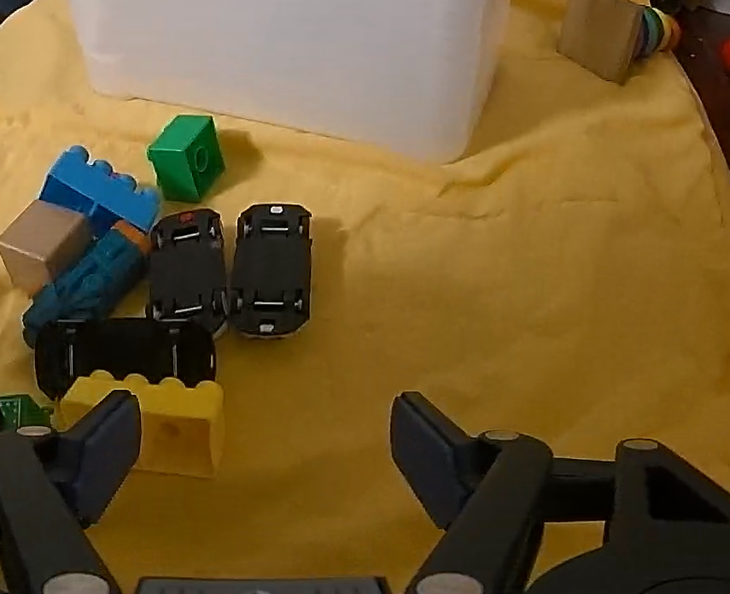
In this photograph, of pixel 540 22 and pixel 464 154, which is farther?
pixel 540 22

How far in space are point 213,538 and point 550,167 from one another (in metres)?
0.229

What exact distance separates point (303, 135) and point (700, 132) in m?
0.231

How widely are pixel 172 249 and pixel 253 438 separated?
0.089 metres

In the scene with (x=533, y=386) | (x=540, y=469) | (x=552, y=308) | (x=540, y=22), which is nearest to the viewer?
(x=540, y=469)

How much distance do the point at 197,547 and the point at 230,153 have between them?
207 mm

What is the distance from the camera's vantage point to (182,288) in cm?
23.2

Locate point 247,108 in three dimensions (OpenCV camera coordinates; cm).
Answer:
(-6.3, -10.3, 33.4)

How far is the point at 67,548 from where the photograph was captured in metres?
0.061

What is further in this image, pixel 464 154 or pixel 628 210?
pixel 464 154

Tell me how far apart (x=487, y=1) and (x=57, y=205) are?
0.209 metres

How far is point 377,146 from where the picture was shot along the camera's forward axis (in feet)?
1.049

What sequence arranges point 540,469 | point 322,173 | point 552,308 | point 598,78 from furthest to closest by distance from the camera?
point 598,78
point 322,173
point 552,308
point 540,469

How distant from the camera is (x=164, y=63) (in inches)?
12.93

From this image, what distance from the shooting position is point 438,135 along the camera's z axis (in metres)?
0.306

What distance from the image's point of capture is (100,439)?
4.02 inches

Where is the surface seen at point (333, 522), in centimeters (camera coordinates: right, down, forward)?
(-0.8, 6.7, 18.1)

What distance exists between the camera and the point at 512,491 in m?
0.083

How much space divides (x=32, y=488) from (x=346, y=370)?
6.08 inches

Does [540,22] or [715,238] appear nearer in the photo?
[715,238]

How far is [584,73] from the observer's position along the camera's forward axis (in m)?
0.406

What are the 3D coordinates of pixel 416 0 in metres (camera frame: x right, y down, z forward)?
(0.025, -0.127, 0.255)

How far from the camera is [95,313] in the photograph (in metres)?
0.225
